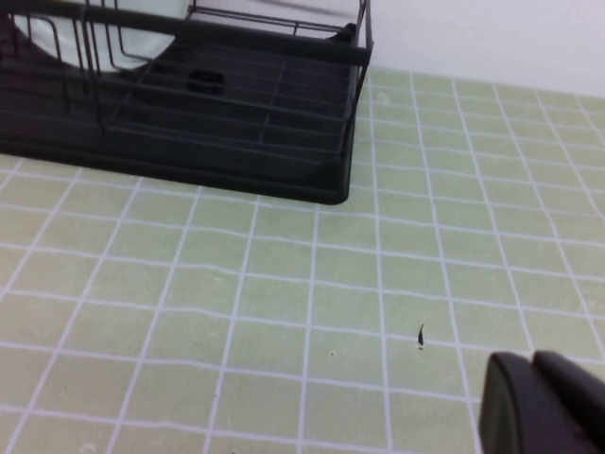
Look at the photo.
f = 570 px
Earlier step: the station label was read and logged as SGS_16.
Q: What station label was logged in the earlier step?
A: The logged station label was SGS_16.
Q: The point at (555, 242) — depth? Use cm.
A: Approximately 48.2cm
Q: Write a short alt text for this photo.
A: A black dish rack with a white plate on a green tiled surface.
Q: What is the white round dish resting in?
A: a black dish rack
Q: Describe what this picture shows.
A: A black dish rack holding a white plate stands on a pale green tiled surface with light grout lines, and part of a dark object shows in the lower right corner.
